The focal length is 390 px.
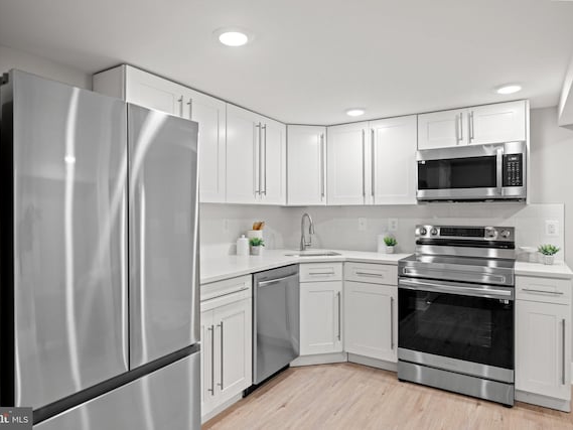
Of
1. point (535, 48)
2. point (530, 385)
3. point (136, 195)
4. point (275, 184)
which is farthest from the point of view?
point (275, 184)

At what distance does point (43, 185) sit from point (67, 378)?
2.15 feet

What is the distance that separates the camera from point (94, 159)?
1.40 m

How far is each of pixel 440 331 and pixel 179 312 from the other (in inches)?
81.9

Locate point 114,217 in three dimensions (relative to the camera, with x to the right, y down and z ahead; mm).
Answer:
(-649, 8, 1471)

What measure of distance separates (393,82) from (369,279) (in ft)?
5.23

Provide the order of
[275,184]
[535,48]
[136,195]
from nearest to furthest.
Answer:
[136,195], [535,48], [275,184]

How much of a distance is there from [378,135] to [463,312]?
5.55ft

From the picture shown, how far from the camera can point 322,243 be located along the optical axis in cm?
423

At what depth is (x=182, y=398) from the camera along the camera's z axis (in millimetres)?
1775

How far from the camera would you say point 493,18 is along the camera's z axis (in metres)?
1.75

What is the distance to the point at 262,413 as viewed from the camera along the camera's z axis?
2.60m

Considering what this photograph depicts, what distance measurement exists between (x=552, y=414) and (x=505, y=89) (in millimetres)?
2223

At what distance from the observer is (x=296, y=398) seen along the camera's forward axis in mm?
2811

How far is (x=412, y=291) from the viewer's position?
3062mm

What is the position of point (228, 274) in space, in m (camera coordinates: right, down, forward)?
(-0.38, 0.38, 2.52)

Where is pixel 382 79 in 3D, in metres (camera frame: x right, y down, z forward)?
(0.62, -0.88, 2.55)

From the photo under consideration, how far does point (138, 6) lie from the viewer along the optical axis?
65.3 inches

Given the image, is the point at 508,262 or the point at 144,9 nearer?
the point at 144,9

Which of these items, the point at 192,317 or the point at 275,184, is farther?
the point at 275,184

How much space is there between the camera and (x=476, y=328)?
282cm

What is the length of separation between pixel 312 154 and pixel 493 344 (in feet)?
7.33

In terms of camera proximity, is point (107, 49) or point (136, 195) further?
point (107, 49)
